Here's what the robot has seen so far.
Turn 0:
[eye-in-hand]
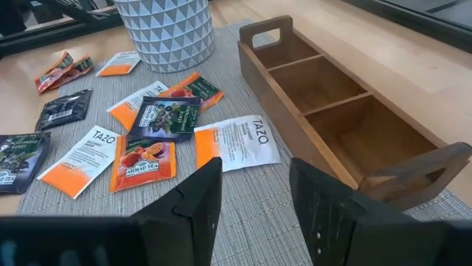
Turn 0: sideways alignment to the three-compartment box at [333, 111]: 68 mm right
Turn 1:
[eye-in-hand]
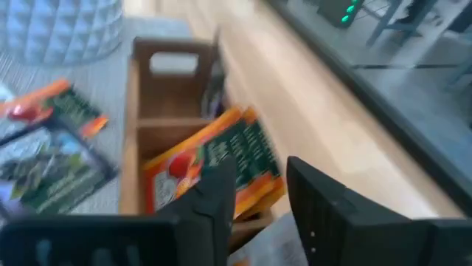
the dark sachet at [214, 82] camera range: 194 mm
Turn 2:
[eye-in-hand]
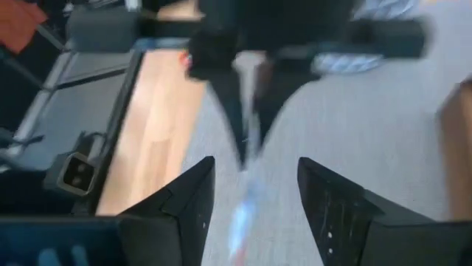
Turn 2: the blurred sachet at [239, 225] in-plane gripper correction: 6 mm left and 117 mm down
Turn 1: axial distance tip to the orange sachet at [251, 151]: 30 mm
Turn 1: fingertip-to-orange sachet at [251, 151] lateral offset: 2 mm left
